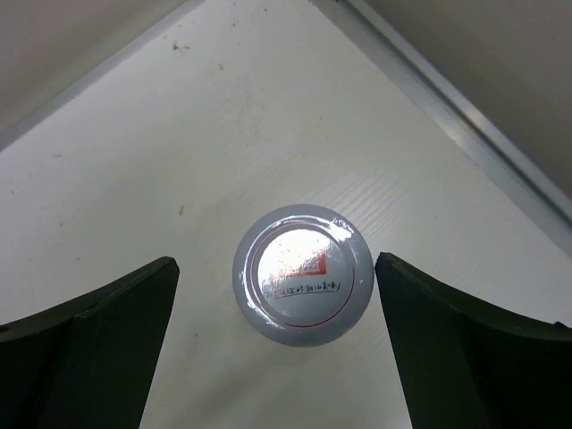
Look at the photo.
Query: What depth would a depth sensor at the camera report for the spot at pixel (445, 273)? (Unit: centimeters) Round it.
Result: 24
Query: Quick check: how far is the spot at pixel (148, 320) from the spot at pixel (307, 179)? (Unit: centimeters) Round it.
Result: 17
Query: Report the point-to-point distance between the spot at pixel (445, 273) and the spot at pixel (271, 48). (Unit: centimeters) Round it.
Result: 22
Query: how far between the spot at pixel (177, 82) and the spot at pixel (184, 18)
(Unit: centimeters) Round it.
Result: 6
